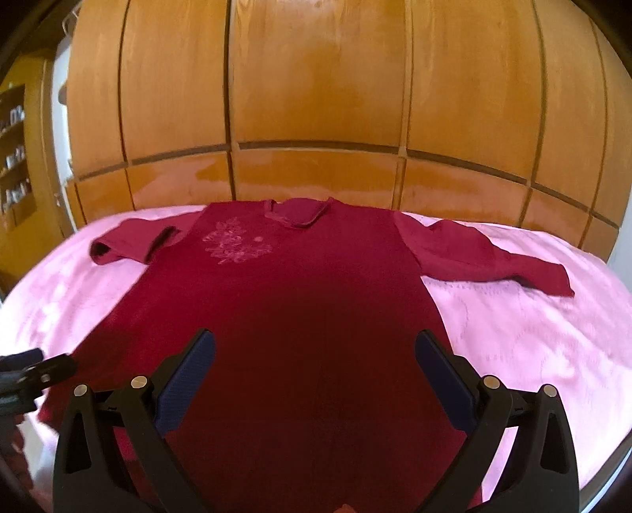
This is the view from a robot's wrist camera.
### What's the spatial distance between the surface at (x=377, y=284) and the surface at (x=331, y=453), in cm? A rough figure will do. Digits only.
20

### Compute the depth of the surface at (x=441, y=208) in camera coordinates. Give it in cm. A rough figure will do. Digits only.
55

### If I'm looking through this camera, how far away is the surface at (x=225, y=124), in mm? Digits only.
488

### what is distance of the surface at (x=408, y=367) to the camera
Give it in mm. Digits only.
202

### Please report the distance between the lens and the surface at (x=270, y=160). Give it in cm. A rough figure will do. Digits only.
55

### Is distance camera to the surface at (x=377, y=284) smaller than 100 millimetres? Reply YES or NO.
NO

